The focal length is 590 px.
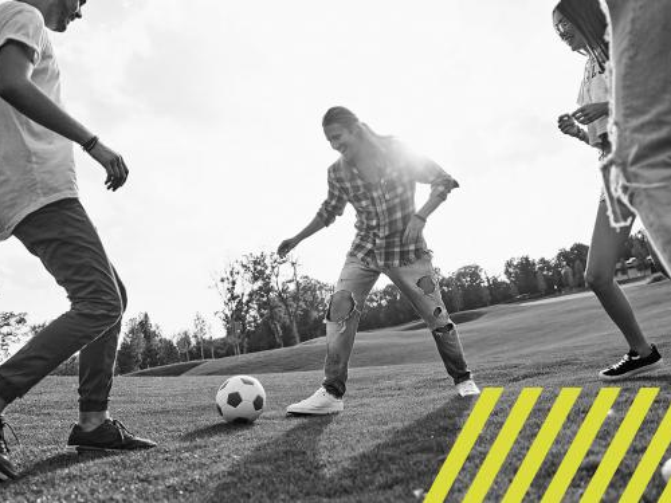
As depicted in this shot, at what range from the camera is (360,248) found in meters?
5.86

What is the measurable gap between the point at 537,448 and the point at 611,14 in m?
1.67

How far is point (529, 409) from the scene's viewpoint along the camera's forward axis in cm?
344

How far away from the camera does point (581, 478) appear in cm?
197

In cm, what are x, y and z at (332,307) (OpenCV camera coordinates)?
(-2, 54, 570)

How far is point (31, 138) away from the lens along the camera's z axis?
11.4 feet

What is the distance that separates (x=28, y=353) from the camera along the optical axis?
3.14 m

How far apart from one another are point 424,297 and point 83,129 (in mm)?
3355

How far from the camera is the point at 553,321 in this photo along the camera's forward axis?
30.8 meters

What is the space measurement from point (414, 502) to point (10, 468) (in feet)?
6.74

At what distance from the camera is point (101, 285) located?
343 cm

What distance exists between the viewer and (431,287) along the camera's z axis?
18.6 ft

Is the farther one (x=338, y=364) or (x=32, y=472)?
(x=338, y=364)

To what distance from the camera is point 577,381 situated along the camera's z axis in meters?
4.88

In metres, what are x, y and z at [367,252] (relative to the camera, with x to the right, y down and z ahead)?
(0.32, 0.01, 5.80)

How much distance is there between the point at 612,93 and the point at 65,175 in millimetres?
2916

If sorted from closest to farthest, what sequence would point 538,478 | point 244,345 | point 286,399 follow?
point 538,478
point 286,399
point 244,345

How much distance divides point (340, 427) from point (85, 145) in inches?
92.6

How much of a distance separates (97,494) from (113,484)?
16 centimetres

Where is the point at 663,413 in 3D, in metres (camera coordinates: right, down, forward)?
(1.59, 0.79, 2.77)

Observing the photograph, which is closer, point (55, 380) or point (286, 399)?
point (286, 399)

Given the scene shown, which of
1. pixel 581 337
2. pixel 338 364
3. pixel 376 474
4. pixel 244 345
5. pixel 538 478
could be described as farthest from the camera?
pixel 244 345
